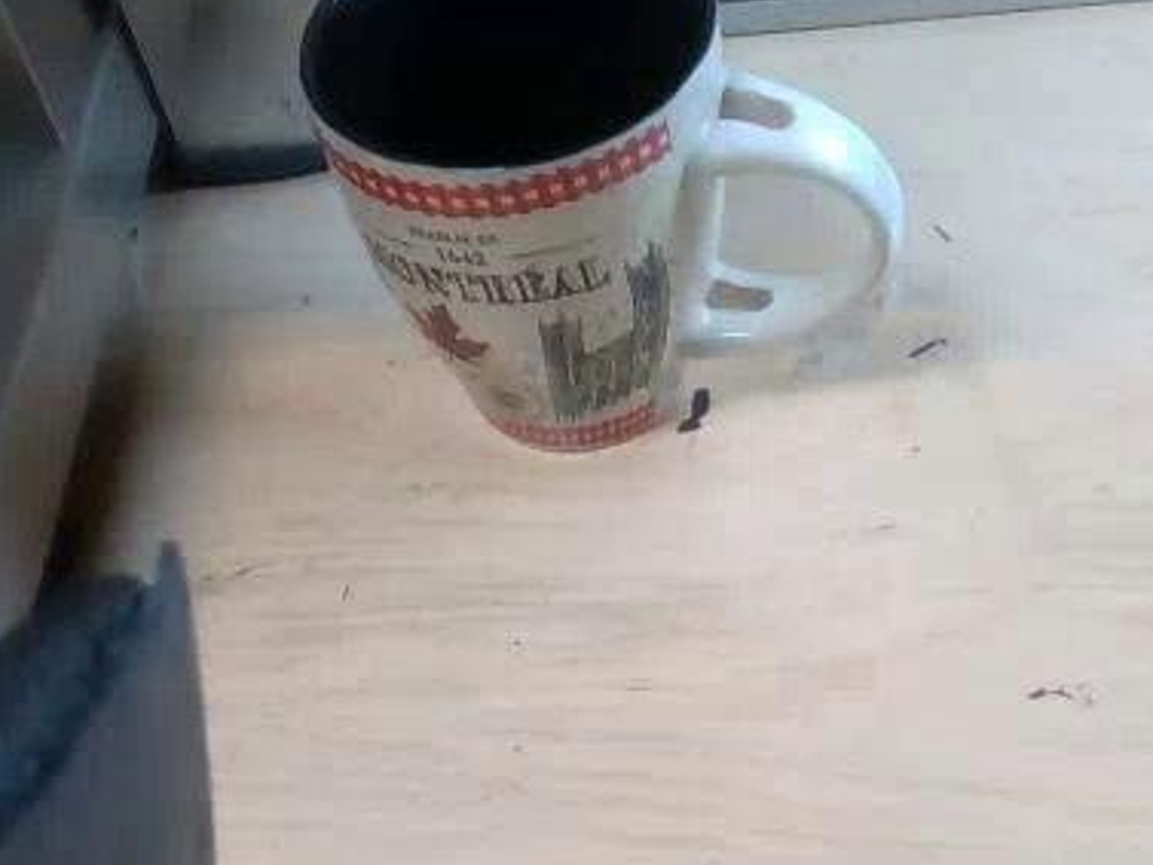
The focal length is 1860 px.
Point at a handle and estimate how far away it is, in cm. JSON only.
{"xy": [772, 126], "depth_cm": 36.5}
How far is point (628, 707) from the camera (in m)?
0.375
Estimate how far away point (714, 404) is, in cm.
42.6
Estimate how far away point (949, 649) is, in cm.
37.6
